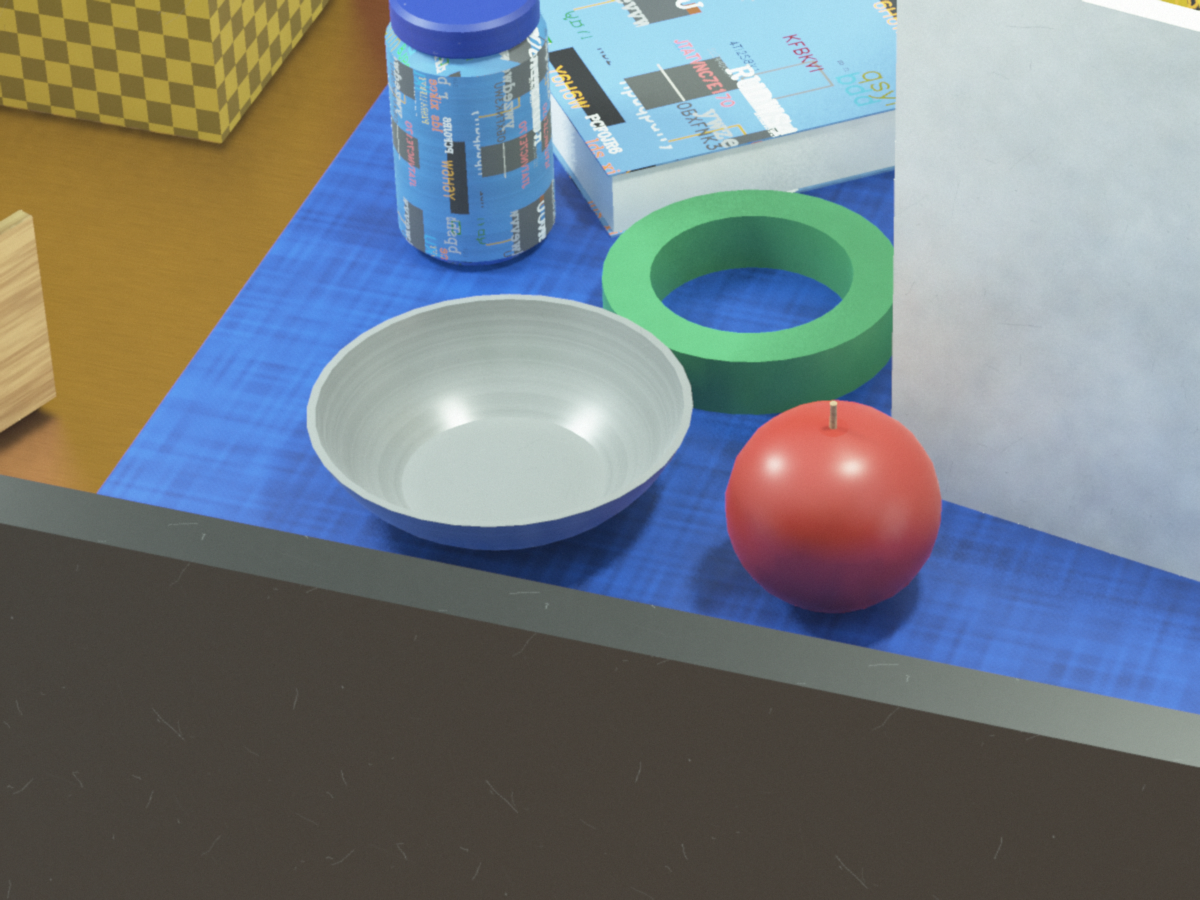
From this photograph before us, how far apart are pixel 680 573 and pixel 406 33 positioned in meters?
0.242

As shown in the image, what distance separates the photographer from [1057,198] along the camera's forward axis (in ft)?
4.694

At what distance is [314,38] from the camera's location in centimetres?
344.9

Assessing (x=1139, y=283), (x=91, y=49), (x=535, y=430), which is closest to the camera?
(x=1139, y=283)

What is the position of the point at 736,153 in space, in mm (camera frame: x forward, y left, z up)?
(1670, -53, 115)

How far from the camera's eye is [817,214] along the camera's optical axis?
1.635 meters

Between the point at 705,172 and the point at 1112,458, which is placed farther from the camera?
the point at 705,172

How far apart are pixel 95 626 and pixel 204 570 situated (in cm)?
4.6

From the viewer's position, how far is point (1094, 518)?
1501mm

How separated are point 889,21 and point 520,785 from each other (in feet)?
2.041

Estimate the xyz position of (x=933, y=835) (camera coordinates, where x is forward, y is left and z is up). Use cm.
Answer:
(114.6, -8.9, -10.3)

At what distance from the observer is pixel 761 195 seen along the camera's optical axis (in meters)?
1.647

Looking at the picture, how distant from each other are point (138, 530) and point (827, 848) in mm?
209

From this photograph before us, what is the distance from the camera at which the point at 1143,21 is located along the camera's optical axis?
54.06 inches

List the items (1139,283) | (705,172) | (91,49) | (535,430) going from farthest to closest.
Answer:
(91,49)
(705,172)
(535,430)
(1139,283)

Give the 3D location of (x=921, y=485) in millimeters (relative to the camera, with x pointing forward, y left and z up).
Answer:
(1455, -109, -12)

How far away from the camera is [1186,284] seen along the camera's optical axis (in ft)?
4.669

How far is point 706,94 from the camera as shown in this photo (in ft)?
5.561

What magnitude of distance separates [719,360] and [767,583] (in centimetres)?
12.7

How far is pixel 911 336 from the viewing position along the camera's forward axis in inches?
58.97

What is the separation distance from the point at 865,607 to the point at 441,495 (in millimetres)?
165

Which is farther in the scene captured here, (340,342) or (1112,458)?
(340,342)

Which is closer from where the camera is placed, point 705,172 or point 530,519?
point 530,519
